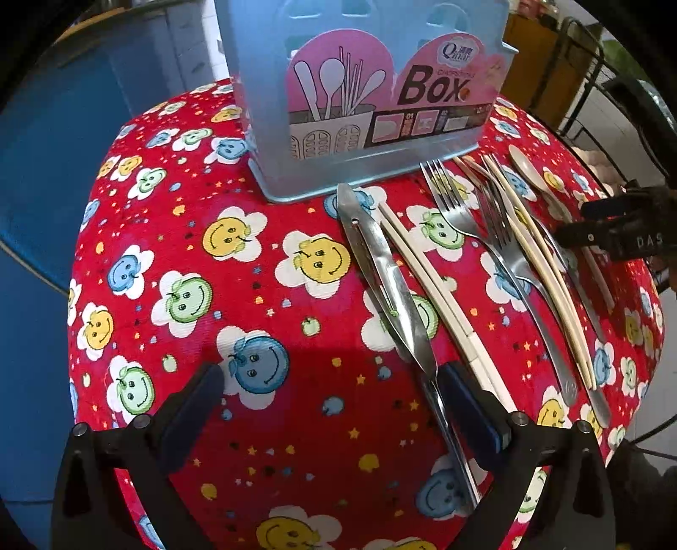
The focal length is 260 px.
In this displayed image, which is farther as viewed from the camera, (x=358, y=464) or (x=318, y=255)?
(x=318, y=255)

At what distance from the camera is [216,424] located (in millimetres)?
98

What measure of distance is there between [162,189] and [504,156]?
0.292m

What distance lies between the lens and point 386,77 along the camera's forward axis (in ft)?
0.293

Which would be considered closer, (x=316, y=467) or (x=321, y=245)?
(x=316, y=467)

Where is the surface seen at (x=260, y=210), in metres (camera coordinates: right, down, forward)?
(-0.043, -0.047, 0.145)

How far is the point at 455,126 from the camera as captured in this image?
0.140m

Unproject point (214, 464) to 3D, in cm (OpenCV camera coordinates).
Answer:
(-5.4, 7.9, 9.0)

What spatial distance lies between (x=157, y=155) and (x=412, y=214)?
8.79 inches

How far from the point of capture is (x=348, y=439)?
9.8 cm

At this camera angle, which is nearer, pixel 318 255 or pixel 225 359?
pixel 225 359

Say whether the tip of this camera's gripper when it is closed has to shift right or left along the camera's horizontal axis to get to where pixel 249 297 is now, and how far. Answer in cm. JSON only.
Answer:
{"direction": "left", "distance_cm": 4.1}

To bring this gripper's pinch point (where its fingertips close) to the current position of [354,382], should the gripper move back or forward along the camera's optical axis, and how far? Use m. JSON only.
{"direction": "back", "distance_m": 0.022}

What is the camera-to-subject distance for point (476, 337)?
0.367 ft

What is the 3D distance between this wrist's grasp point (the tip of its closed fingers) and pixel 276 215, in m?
0.085

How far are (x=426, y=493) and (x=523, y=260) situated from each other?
145 mm

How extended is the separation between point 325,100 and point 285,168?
0.044m

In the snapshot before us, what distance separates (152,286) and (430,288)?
0.497ft

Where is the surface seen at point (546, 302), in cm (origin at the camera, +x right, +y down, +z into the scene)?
(13.3, 0.8, 12.2)

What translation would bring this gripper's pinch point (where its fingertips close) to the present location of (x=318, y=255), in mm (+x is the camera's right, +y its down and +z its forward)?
(-7, -52, 2)

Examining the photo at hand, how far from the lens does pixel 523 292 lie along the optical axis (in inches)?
4.86

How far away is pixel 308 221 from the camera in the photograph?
142 mm

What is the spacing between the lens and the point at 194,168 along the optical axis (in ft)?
0.536

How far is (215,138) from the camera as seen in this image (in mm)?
178

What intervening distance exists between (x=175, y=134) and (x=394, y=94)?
8.44 inches
